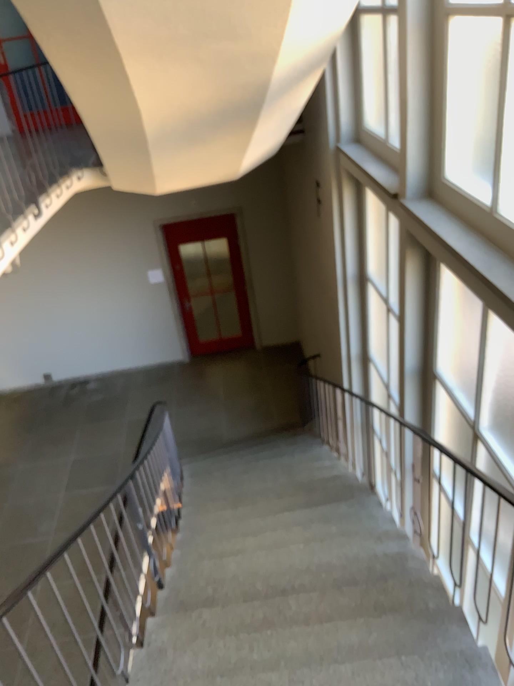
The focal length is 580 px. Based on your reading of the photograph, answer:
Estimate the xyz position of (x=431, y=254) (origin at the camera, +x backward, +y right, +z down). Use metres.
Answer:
(-3.26, 0.99, -0.46)

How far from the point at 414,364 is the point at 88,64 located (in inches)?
106

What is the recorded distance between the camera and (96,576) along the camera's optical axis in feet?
8.17

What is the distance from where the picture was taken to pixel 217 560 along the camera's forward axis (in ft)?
12.5

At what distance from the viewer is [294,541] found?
3.94 metres

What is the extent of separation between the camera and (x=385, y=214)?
4.41 meters

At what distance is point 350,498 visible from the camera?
4730mm

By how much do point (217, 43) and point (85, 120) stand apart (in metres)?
1.27

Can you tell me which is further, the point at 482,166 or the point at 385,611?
the point at 385,611

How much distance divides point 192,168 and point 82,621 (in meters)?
3.53

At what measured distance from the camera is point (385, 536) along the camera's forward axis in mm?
3877

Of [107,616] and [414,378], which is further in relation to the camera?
[414,378]

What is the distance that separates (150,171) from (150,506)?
2603mm

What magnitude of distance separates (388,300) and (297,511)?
5.94 feet

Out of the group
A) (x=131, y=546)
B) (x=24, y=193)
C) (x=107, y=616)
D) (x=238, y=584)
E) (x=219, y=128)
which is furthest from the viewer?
(x=24, y=193)

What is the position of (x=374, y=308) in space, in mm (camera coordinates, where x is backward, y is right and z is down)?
(-4930, 1019, -234)

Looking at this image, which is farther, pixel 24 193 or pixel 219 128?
pixel 24 193

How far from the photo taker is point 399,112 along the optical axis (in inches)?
126

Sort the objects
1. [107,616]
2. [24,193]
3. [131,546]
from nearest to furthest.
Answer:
[107,616] < [131,546] < [24,193]

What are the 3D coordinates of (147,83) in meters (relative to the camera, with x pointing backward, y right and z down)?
(-2.95, -0.56, -1.29)

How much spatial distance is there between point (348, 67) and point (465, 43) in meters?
1.84

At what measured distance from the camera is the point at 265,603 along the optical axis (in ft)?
10.3

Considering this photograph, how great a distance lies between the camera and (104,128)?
12.0ft
